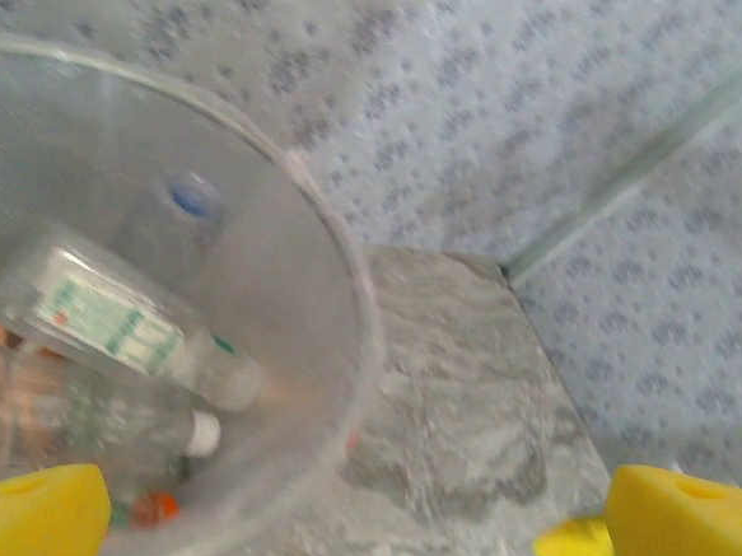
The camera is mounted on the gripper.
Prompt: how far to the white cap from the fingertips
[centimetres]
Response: 27.8

